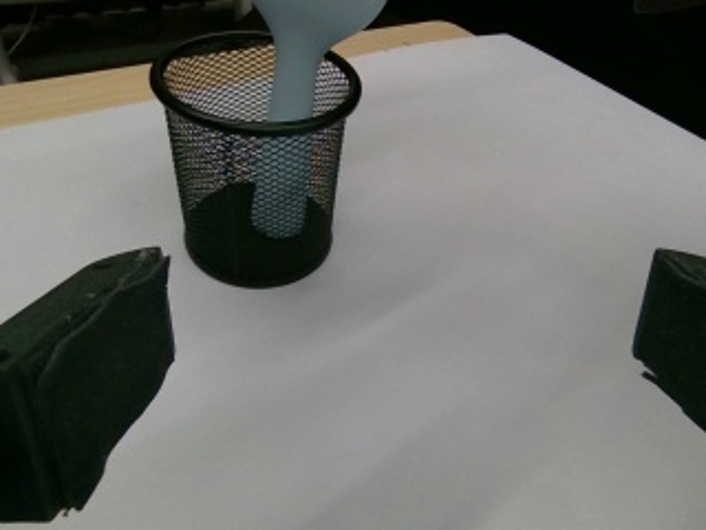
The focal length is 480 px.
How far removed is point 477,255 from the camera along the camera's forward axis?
0.966ft

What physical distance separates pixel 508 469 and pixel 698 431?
106mm

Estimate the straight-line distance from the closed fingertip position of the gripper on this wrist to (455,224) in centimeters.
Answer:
20.9

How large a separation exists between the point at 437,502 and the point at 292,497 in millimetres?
58

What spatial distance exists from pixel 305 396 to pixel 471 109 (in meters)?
0.311

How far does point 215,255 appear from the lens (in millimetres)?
245

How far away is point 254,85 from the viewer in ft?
0.812

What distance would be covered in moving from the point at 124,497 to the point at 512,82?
0.466 m

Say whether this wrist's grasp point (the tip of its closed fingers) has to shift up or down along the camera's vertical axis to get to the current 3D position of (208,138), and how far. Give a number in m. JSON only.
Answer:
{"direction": "up", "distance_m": 0.052}

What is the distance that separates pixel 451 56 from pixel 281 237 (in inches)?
13.92

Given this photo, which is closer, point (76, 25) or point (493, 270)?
point (493, 270)

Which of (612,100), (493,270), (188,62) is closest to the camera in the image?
(188,62)

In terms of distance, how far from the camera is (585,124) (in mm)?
431

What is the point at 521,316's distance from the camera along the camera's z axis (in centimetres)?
26.4

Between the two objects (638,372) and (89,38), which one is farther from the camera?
(89,38)

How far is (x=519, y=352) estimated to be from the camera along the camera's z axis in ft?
0.813

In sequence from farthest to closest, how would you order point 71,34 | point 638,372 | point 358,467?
point 71,34
point 638,372
point 358,467

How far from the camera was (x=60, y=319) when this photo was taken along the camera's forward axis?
0.209 ft

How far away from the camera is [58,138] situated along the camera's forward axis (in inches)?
12.69

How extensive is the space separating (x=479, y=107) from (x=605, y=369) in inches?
10.53

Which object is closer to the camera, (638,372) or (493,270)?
(638,372)

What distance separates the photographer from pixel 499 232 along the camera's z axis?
0.311 meters

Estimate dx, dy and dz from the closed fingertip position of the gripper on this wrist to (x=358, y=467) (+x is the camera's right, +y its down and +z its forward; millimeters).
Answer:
(-12, 81, 87)

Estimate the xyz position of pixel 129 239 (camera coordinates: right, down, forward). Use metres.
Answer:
(-0.123, -0.014, 0.268)

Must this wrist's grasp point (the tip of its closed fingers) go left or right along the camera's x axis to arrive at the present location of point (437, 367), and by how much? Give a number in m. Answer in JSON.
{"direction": "right", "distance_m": 0.028}

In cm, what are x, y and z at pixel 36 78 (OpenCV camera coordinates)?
(-96.6, -57.1, 149.5)

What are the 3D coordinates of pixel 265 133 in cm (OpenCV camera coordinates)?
(-3.3, -5.1, 18.7)
